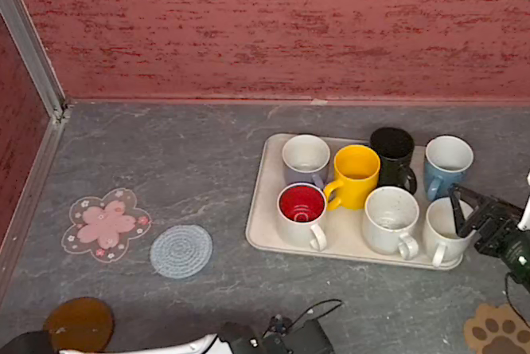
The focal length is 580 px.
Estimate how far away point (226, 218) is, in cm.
105.6
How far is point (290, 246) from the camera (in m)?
1.006
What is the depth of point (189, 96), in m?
1.270
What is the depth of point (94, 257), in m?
1.008
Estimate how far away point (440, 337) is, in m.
0.921
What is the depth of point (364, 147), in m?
1.038
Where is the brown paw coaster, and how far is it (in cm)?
(503, 342), 89.8 cm
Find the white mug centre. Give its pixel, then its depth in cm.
(390, 216), 102.6 cm
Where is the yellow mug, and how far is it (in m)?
(357, 166), 1.056 m
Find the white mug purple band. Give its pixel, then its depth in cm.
(305, 158), 109.5 cm
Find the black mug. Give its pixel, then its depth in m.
(393, 145), 1.054 m
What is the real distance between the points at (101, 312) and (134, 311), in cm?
5.2
